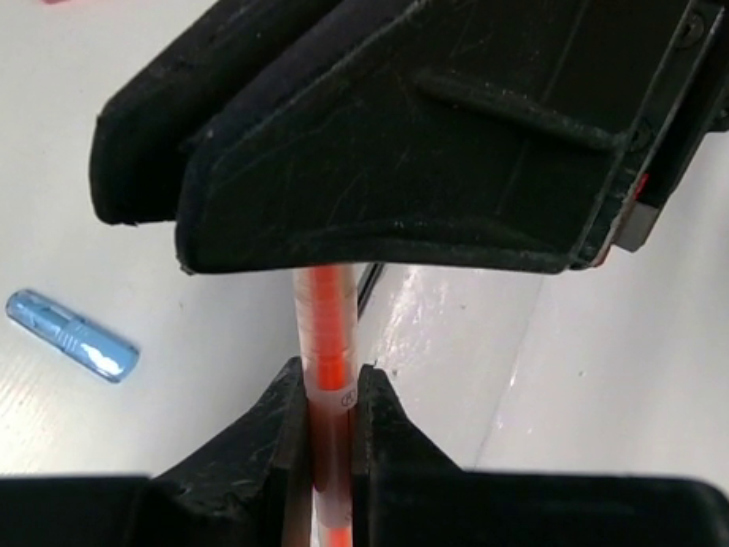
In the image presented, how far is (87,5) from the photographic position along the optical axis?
1.456ft

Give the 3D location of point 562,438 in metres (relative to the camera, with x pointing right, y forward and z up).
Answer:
(0.177, 0.547, -0.148)

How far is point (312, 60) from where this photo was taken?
79mm

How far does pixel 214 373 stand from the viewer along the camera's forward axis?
432 mm

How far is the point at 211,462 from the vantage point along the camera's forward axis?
8.4cm

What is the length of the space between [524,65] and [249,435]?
7.1cm

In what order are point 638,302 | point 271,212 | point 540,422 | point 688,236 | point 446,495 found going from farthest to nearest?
point 688,236, point 638,302, point 540,422, point 271,212, point 446,495

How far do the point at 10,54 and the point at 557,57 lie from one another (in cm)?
42.9

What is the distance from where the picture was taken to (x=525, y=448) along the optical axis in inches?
20.81

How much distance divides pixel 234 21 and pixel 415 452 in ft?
0.206

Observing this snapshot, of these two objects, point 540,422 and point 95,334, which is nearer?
point 95,334

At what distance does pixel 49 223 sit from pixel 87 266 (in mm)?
36

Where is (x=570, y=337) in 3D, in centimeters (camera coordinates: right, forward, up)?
(19.0, 57.2, -6.0)

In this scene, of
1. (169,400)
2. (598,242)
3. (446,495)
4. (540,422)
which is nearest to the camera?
(446,495)

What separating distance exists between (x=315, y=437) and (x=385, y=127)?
49mm

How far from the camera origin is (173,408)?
1.365ft

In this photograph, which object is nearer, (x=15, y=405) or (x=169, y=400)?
(x=15, y=405)

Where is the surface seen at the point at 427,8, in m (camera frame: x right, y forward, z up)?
(0.009, 0.086, 0.036)

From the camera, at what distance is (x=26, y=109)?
1.357 feet

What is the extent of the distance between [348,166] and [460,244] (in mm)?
28

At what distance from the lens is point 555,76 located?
9.9 centimetres

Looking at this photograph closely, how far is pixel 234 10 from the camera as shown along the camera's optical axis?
3.22 inches

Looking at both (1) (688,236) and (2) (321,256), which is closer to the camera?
(2) (321,256)
